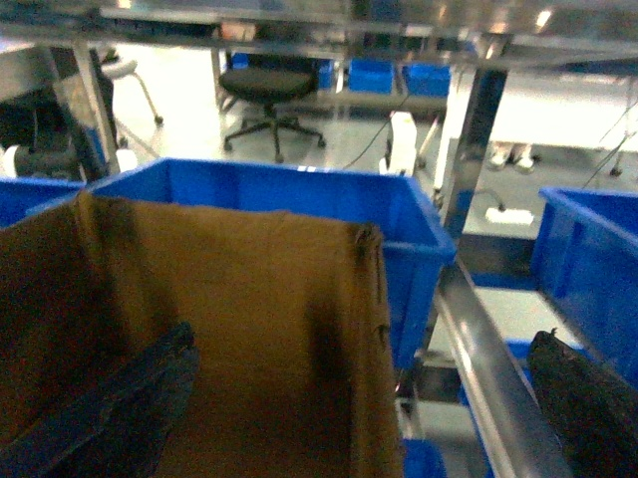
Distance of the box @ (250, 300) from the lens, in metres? 0.407 m
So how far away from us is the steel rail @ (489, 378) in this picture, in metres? 0.491 m
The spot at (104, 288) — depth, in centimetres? 42.9 cm
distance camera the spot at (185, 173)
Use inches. 27.8 in
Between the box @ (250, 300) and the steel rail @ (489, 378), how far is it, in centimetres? 31.1 cm
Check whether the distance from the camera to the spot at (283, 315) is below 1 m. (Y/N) Y
